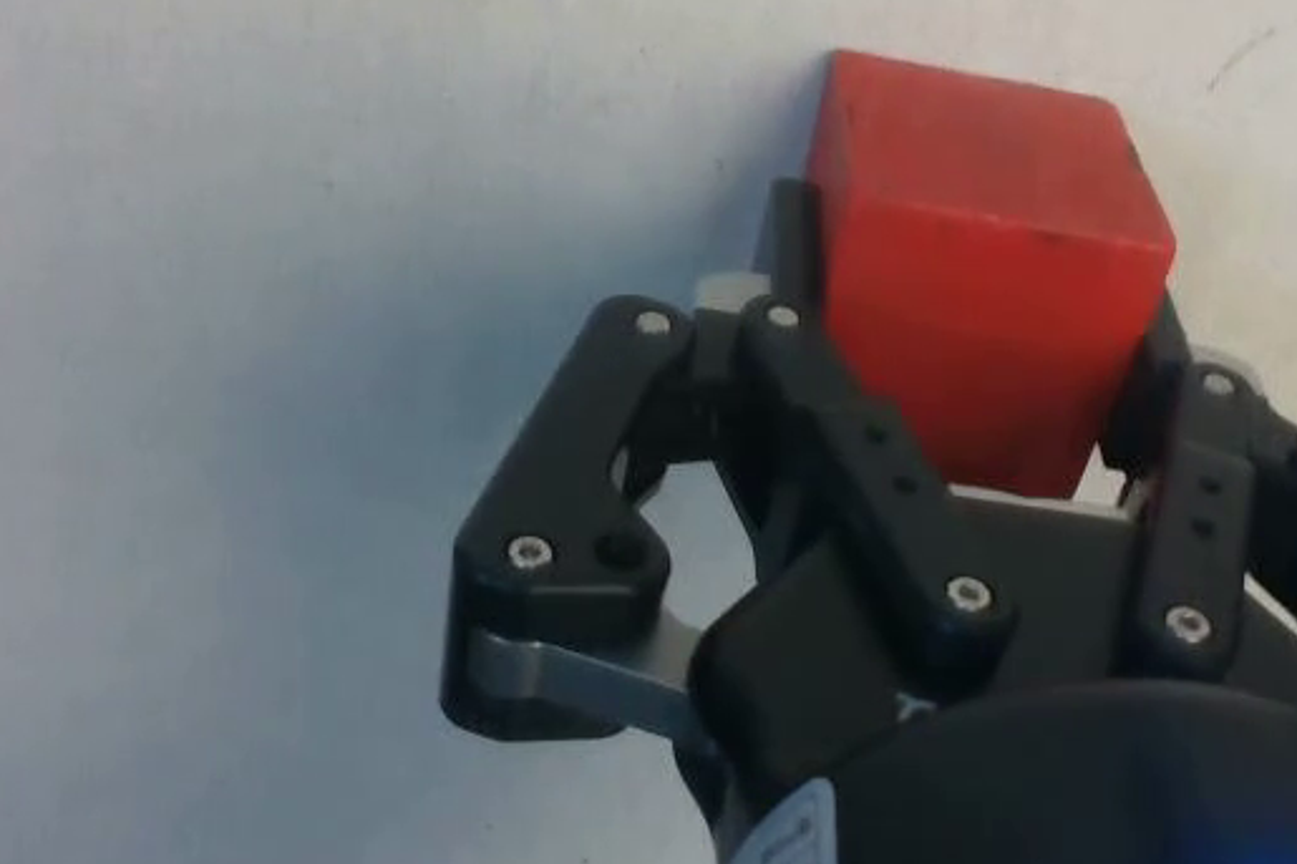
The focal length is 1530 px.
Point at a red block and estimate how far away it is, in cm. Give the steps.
Location: (1001, 243)
Opposite edges: (825, 252), (1152, 313)
Span in pixels = √((1152 − 825)² + (313 − 252)²) = 333 px
Actual span ≈ 4.9 cm
Distance from the camera = focal length × actual span / span in pixels = 1530 × 4.9 / 333 = 22.5 cm
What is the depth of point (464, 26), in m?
0.25
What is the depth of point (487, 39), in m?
0.25
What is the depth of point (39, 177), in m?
0.27
